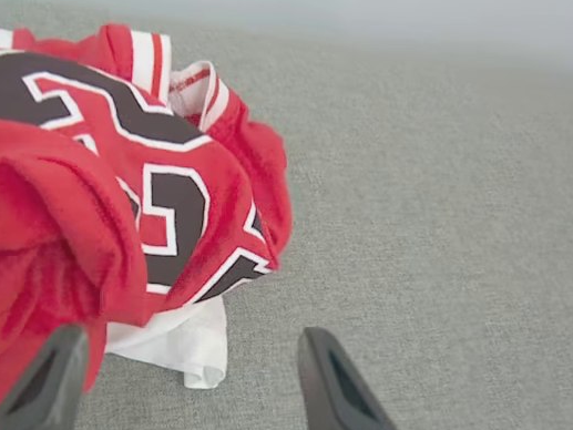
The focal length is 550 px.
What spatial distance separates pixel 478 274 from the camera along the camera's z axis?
28.1 centimetres

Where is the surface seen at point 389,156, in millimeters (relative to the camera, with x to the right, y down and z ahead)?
(55, -31, 321)

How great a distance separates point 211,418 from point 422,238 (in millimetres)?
144

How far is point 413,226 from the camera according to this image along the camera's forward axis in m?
0.288

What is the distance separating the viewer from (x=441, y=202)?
0.306 metres

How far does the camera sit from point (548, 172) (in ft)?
1.151

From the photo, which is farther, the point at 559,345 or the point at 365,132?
the point at 365,132

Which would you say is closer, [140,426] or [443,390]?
[140,426]

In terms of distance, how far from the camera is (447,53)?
54.8 centimetres

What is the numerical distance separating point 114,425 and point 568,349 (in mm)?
211

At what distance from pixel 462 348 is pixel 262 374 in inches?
3.73

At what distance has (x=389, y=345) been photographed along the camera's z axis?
0.787 feet

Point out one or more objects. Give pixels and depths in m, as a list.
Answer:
- grey seat [545,310]: 0.279 m

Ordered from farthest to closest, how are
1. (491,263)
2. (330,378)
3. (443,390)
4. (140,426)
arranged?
(491,263) > (443,390) > (140,426) > (330,378)

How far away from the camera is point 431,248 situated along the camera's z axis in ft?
0.925

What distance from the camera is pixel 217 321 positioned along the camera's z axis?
0.693 ft

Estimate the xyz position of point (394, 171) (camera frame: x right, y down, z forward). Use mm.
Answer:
(56, -22, 312)

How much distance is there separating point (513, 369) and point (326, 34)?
347 millimetres
